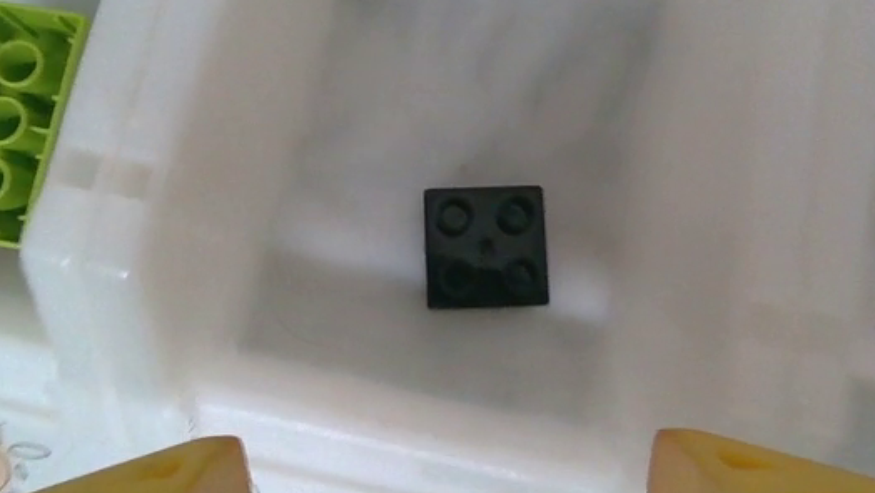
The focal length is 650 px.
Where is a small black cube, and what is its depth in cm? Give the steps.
Position in the image: (488, 259)
Endpoints: (483, 187), (488, 307)
Size in the image = √((488 − 483)² + (307 − 187)²) = 120 px
Real size ≈ 3.1 cm
Distance = focal length × real size / size in the image = 650 × 3.1 / 120 = 16.8 cm
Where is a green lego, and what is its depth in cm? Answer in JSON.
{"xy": [12, 71], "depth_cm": 17.4}
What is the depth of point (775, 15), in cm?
12.3
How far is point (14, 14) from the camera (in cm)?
17.3
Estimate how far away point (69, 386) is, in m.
0.135
